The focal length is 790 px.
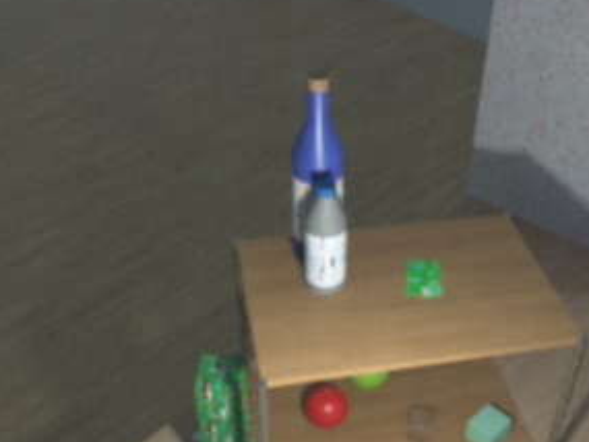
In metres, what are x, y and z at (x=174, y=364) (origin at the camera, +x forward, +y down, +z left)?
(2.605, 0.468, 0.387)

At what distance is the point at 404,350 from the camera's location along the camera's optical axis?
109.3 cm

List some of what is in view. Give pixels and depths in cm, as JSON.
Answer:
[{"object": "block", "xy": [488, 428], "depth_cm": 129.7}, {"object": "card", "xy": [424, 277], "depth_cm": 122.1}, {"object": "box", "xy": [224, 407], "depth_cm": 120.4}]

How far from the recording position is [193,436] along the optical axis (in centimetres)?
137.5

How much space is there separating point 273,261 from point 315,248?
131 mm

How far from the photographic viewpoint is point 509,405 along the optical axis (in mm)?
1399

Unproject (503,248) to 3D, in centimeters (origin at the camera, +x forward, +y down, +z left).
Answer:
(128.0, 4.5, -34.3)

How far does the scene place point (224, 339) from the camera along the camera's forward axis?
2.695 metres

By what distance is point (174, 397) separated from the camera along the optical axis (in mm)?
2488

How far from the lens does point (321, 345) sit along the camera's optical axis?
1.103 m

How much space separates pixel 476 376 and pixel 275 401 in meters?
0.381

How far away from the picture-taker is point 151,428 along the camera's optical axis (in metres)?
2.389

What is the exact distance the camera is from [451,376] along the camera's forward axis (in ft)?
4.797
